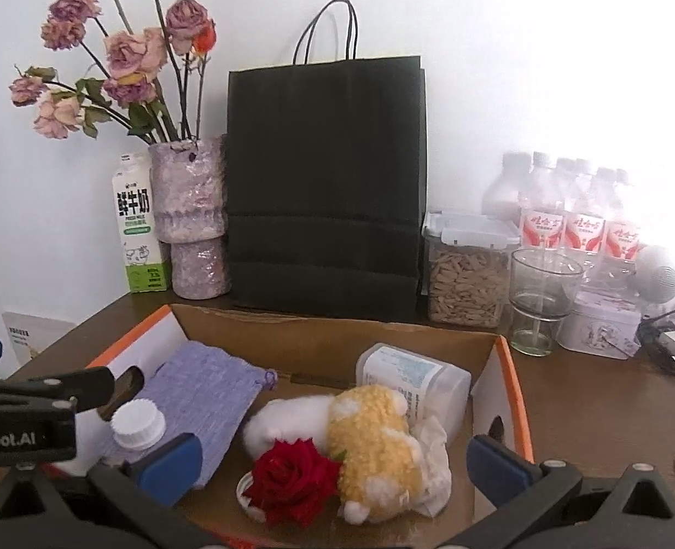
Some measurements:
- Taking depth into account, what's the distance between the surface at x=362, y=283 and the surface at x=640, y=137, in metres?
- Going straight from the surface at x=362, y=283 to the surface at x=640, y=137 covers 0.458 m.
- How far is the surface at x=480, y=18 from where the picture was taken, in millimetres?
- Relative to the camera, the surface at x=480, y=18 sits at a depth of 455 mm.
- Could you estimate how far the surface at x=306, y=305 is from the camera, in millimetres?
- The surface at x=306, y=305 sits 542 mm from the camera.
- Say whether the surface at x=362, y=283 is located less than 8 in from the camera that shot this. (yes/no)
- no
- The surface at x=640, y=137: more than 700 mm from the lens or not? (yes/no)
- no
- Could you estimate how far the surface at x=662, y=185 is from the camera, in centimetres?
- The surface at x=662, y=185 has a depth from the camera of 44.5 cm.
